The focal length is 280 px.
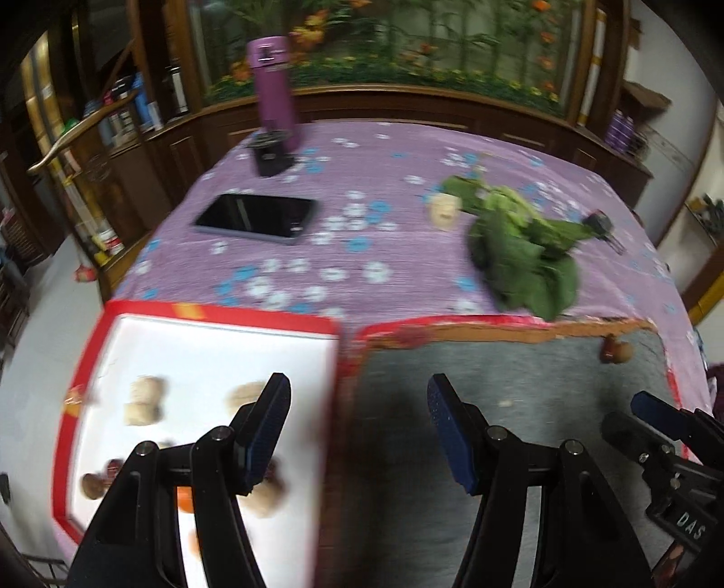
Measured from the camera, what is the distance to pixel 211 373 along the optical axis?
0.20m

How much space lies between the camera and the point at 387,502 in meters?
0.14

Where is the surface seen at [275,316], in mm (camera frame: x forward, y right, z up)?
(204, -63, -8)

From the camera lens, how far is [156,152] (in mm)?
897

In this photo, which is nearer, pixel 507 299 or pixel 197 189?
pixel 507 299

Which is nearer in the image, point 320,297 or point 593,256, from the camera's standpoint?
point 320,297

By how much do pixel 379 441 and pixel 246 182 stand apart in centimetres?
39.7

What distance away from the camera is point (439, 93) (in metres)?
0.86

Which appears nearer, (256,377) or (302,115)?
(256,377)

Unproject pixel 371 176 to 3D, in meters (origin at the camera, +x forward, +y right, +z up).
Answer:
(0.367, 0.018, 0.184)

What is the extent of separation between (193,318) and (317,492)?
0.18 m

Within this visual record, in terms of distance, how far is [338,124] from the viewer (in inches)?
19.56

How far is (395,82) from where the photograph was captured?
0.88m

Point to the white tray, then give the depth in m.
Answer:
(217, 348), 0.211 m

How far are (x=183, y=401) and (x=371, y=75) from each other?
4.118 ft

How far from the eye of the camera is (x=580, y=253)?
0.28 meters

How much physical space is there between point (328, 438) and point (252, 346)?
3.85 inches

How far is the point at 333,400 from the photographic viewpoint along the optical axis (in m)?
0.18
